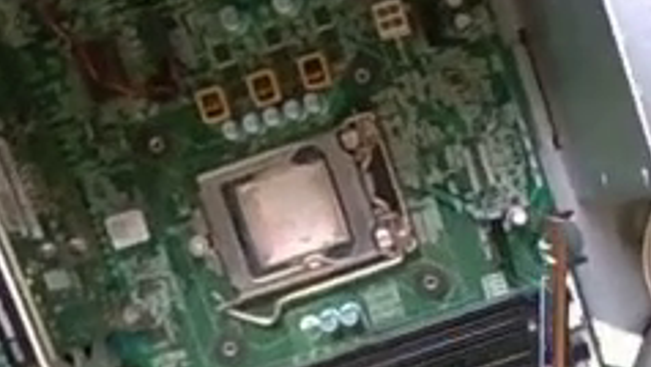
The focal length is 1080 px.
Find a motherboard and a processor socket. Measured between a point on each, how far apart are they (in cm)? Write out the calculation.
Motherboard: pixel (181, 198), depth ≈ 37.7 cm
Processor socket: pixel (304, 212), depth ≈ 37.3 cm
Offset in the image plane ≈ 4.4 cm
Depth offset = 37.7 − 37.3 = 0.4 cm
Total distance = √(offset in the image plane² + depth offset²) = √(4.4² + 0.4²) = 4.4 cm
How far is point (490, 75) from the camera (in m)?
0.374
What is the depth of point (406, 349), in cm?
38.0
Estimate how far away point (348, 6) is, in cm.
37.0
